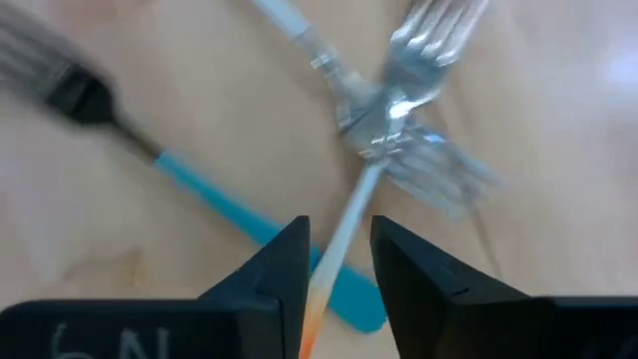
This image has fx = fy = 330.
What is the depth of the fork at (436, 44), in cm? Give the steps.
Actual span ≈ 2.8 cm
Endpoints: (402, 25), (458, 57)
Span in the image = sqrt((458 - 402)^2 + (57 - 25)^2) = 64 px
Depth = focal length * actual span / span in the image = 330 * 2.8 / 64 = 14.4 cm
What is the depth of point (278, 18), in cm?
13.7
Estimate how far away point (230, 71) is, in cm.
13.5
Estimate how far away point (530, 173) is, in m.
0.138
